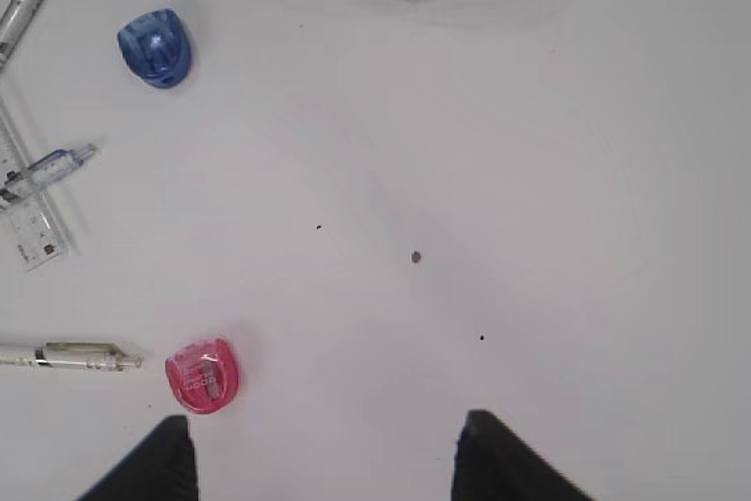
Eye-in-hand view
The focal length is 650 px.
Operator: how far do the fingers have to go forward to get to the blue sharpener at 155,45
Robot: 305 millimeters
Operator: Relative to the TCP, is the blue sharpener at 155,45 off to the right? (yes/no)
Robot: No
Operator: Quick one: fingertip distance to the cream pen at 25,355?
Robot: 326 millimeters
Operator: How much approach distance remains between the fingertips and the pink pencil sharpener at 203,375?
Robot: 221 millimeters
Operator: Sideways adjustment for the pink pencil sharpener at 203,375?
Robot: 63 millimeters to the left
